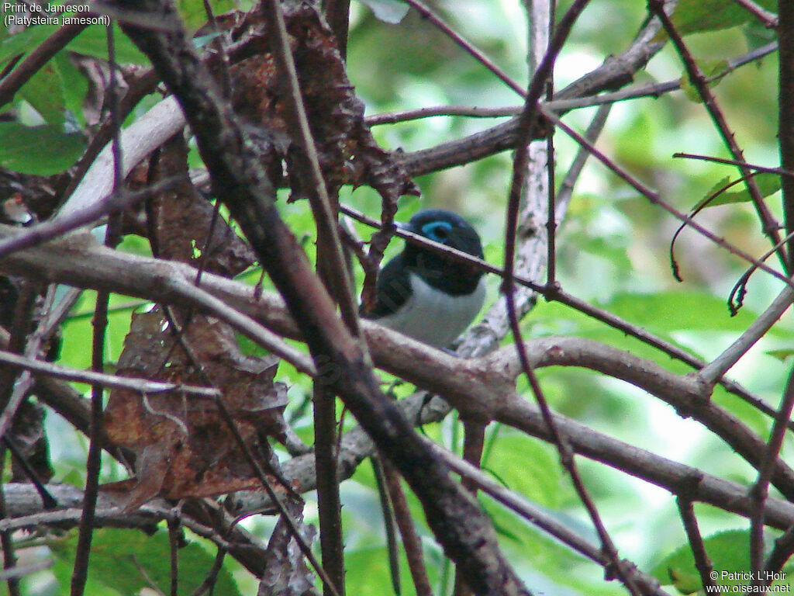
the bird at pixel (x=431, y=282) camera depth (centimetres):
46.8
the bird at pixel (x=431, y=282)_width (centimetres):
3.8
